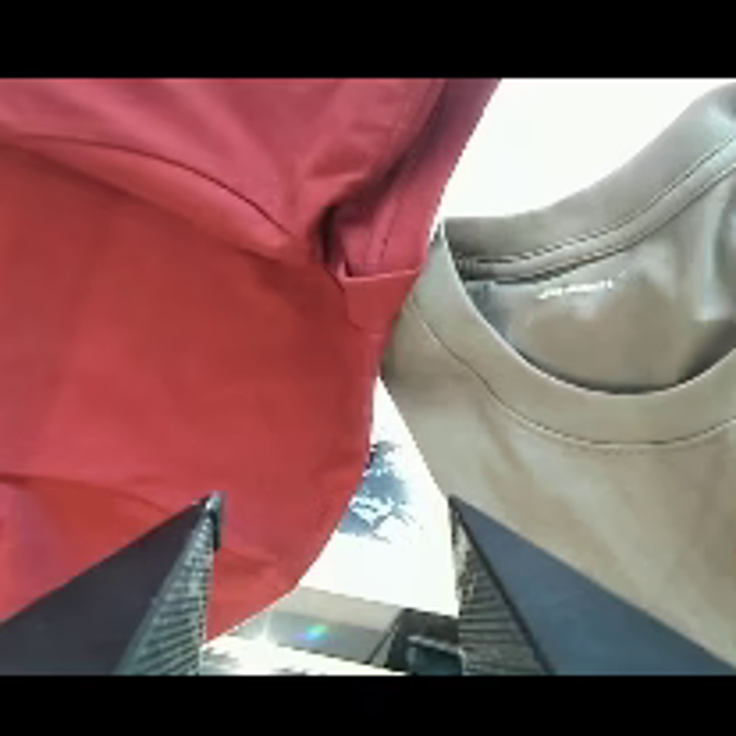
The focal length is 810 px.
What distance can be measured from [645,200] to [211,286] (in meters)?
0.204

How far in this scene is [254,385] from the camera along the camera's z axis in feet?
1.360

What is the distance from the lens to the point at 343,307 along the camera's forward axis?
1.316 feet

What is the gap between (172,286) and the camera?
1.356ft

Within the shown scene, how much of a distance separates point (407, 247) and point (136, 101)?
15.1 cm

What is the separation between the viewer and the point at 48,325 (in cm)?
42.1

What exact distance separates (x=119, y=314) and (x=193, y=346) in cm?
4.3

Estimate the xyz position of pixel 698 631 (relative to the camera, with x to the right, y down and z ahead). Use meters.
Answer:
(0.139, 0.111, 0.349)

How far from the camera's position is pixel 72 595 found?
0.374 ft

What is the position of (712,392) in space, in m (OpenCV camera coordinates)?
(0.136, 0.010, 0.333)

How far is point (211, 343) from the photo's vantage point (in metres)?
0.415

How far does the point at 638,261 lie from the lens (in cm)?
34.6

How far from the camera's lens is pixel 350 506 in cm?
42.0

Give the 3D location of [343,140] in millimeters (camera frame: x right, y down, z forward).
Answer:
(-12, -103, 377)

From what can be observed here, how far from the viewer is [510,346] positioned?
37.1cm

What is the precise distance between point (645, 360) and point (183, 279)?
223 mm

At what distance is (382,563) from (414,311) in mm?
138

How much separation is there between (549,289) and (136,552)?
269 mm
